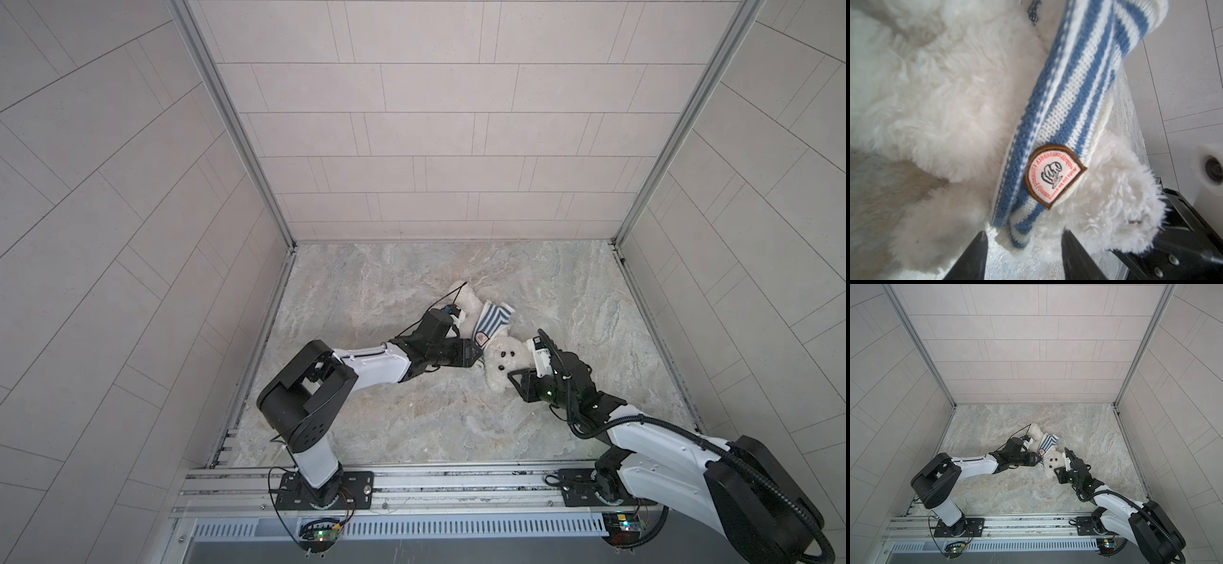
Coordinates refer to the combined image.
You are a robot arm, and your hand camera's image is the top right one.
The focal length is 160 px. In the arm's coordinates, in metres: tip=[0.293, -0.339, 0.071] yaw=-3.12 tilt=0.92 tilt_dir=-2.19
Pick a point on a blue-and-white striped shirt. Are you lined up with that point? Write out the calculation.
Blue-and-white striped shirt: pixel (1062, 121)
Going straight down, the gripper lands at: (1022, 239)
Gap right in the image ≈ -0.005 m (as if seen from straight overhead; perspective puts the point's pixel right of the landing spot)
Gap up in the image ≈ 0.057 m
Image right, in the arm's axes = (cos(yaw), sin(yaw)) = (cos(-3.12), sin(-3.12)) = (-1.000, -0.022)
Image up, in the arm's axes = (-sin(yaw), cos(yaw)) = (0.022, -1.000)
Move = gap right × image right + gap up × image up = -0.005 × (-1.000, -0.022) + 0.057 × (0.022, -1.000) = (0.006, -0.057) m
Target = tip + move = (0.293, -0.339) + (0.006, -0.057) = (0.299, -0.396) m
Distance to move = √(0.006² + (-0.057)²) = 0.057 m
Lined up (within 0.02 m)? 0.057 ≥ 0.02, so no
